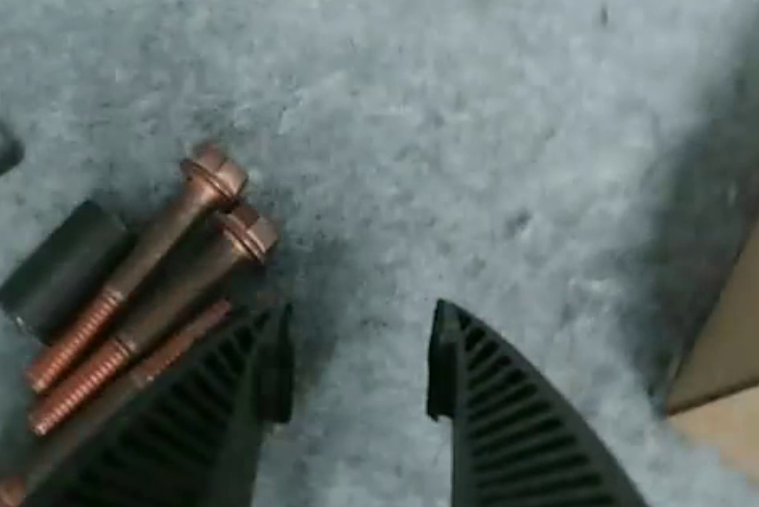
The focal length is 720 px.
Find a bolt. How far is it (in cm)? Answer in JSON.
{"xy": [246, 240], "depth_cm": 18.1}
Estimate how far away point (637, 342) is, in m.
0.184
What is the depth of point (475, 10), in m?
0.232
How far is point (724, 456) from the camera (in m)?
0.170
